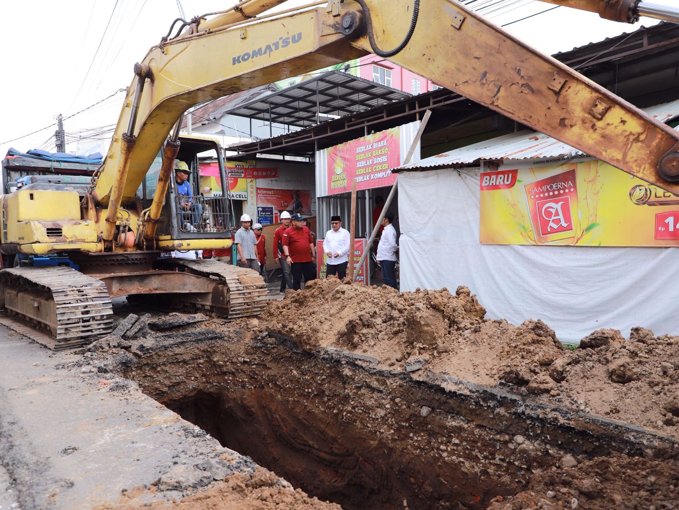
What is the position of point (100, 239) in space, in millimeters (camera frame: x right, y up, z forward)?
(-3241, 204, 6760)

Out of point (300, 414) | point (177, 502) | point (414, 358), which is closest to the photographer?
point (177, 502)

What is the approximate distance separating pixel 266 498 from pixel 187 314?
5114mm

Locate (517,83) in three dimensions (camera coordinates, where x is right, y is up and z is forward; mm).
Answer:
(1083, 1043, 2936)

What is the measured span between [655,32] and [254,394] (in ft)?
22.7

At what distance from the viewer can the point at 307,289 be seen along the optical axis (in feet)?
21.4

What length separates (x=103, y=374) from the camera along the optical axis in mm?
4697

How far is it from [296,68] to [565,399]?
347cm

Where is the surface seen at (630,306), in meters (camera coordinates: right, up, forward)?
(3.65, -0.65, 6.00)

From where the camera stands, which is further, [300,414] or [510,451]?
[300,414]

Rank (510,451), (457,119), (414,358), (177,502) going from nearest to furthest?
1. (177,502)
2. (510,451)
3. (414,358)
4. (457,119)

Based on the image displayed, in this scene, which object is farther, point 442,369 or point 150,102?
point 150,102

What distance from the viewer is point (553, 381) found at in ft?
11.5

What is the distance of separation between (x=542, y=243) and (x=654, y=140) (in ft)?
14.6

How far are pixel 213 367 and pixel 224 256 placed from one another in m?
7.16

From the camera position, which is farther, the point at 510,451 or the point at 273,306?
the point at 273,306

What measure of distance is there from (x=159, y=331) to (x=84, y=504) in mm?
3794

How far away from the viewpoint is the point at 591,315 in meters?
6.35

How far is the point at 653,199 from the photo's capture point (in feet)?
18.7

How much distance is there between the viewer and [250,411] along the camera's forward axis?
19.5 feet

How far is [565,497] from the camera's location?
2.77 meters

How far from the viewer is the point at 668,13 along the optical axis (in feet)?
7.82

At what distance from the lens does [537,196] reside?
271 inches
